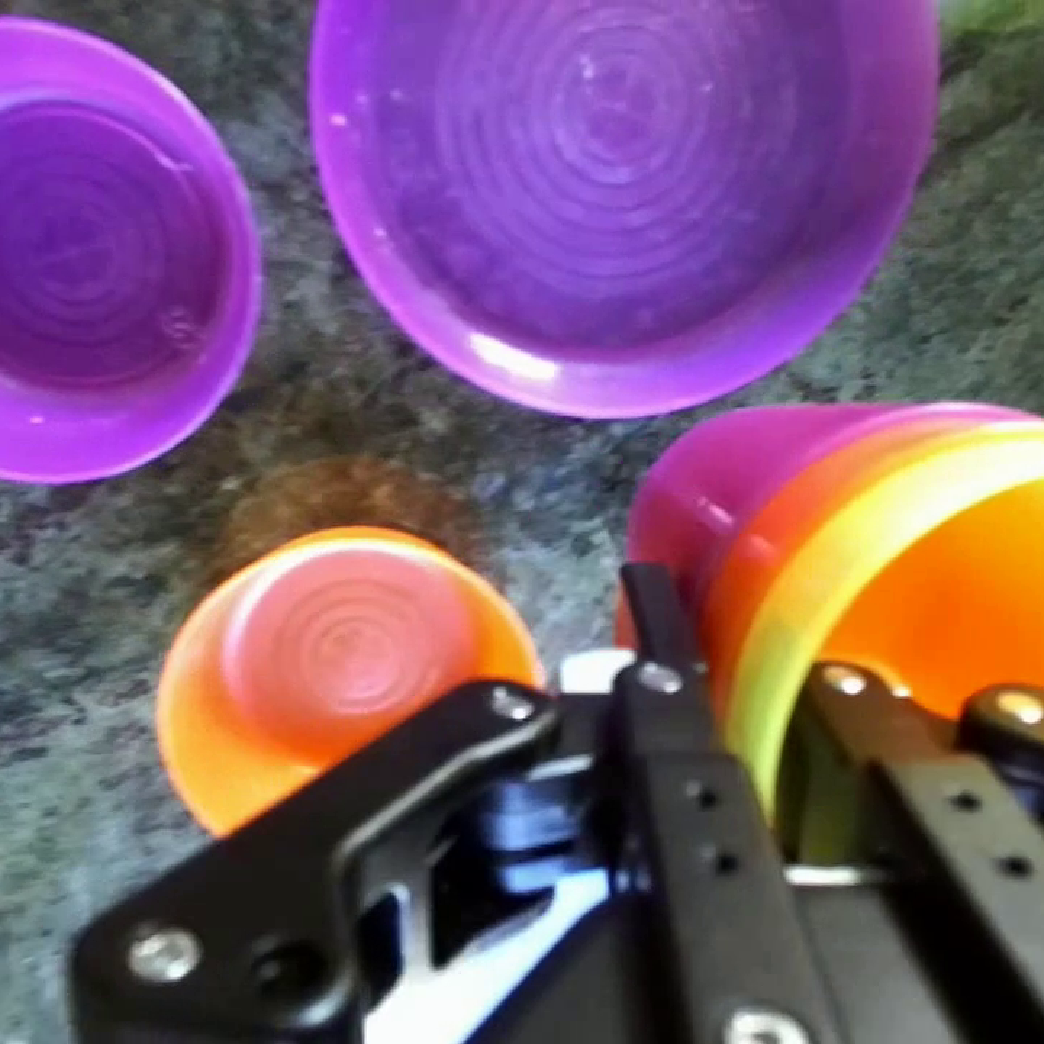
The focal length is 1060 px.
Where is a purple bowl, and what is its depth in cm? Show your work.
Position in the image: (622, 168)
Edge pixels: (331, 208), (905, 208)
Span in the image = 905 - 331 = 574 px
Real span ≈ 17.6 cm
Depth = focal length * real span / span in the image = 1060 * 17.6 / 574 = 32.5 cm
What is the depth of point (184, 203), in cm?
32.3
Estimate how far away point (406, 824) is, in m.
0.100
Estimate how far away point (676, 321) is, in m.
0.352
